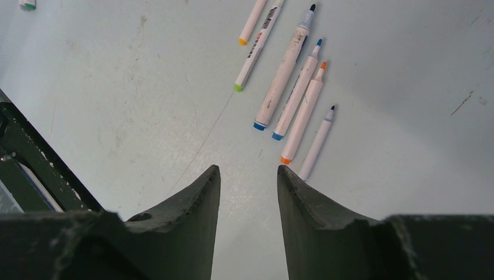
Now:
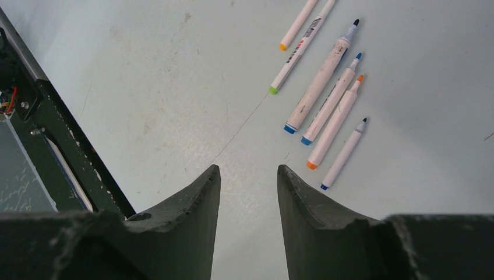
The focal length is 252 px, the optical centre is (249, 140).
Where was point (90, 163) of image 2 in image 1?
[67, 183]
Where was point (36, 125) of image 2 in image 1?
[6, 150]
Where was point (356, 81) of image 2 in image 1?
[320, 69]
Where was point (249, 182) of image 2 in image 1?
[226, 184]
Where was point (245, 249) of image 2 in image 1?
[232, 251]
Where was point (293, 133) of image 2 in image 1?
[263, 130]
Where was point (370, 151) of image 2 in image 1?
[342, 139]
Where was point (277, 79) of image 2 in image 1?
[240, 76]
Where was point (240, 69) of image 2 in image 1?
[203, 69]
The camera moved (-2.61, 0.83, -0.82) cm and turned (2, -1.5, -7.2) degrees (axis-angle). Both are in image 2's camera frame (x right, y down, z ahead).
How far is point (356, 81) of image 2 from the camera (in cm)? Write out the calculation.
Same point in image 1: (320, 69)
Lens distortion: small
With the camera's turn undone = (320, 69) rotated by (-2, 1.5, 7.2) degrees = (334, 88)
Disparity in x = 334 - 356 = -22 px
Pixels from centre = 334 - 249 = 85 px
Depth = (focal length × move right - pixels from centre × move ahead) / disparity = (252 × (-2.61) - 85 × (-0.82)) / (-22) = (-657.72 - (-69.7)) / (-22) = -588.02 / (-22) = 26.7 cm
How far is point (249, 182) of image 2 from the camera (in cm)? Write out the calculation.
Same point in image 1: (226, 184)
Lens distortion: small
With the camera's turn undone = (226, 184) rotated by (-2, 1.5, 7.2) degrees = (227, 190)
Disparity in x = 227 - 249 = -22 px
Pixels from centre = 227 - 249 = -22 px
Depth = (focal length × move right - pixels from centre × move ahead) / disparity = (252 × (-2.61) - (-22) × (-0.82)) / (-22) = (-657.72 - 18.04) / (-22) = -675.76 / (-22) = 30.7 cm
